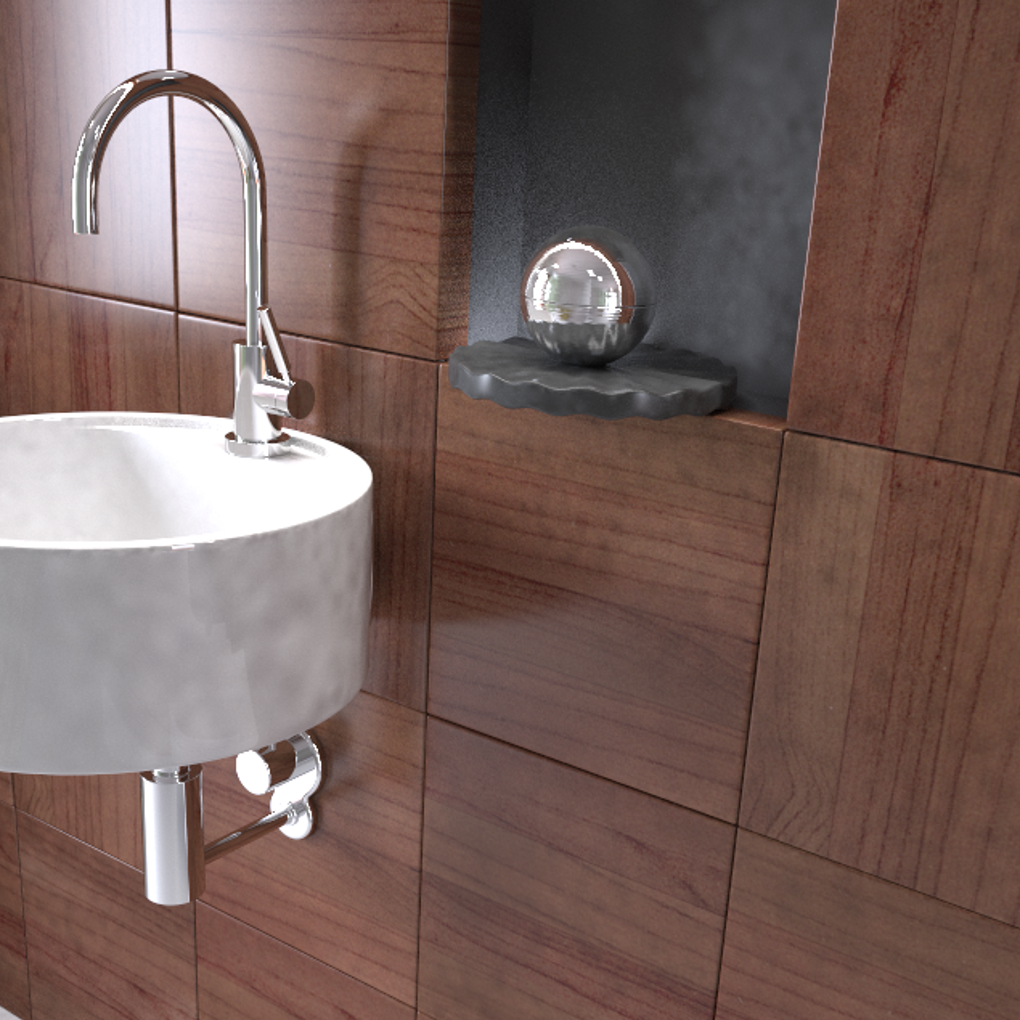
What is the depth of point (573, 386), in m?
1.083
